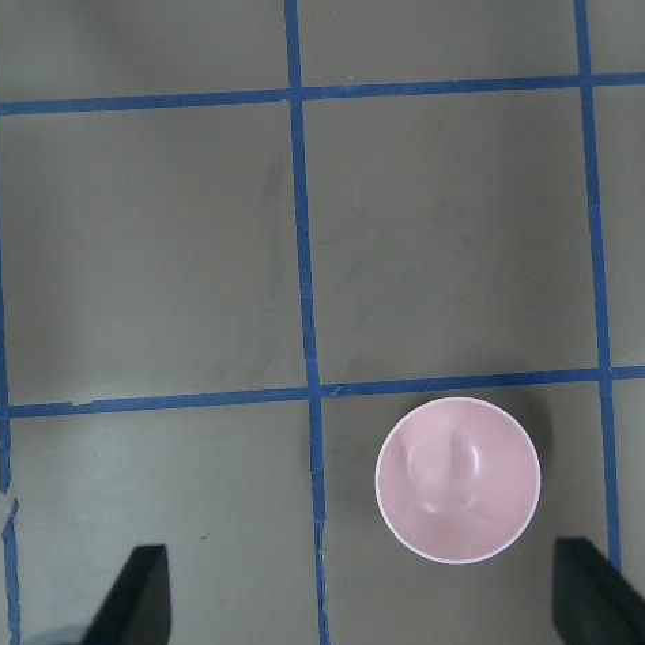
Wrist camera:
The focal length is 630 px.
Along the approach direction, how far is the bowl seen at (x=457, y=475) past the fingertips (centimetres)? 34.0
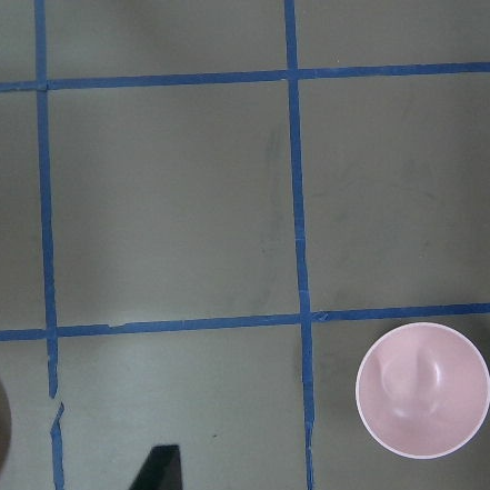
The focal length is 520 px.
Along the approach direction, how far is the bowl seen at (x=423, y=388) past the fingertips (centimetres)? 34.1
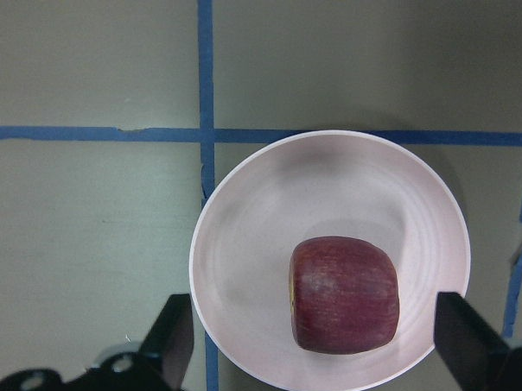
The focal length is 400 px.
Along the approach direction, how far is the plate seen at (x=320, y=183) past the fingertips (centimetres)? 14.2
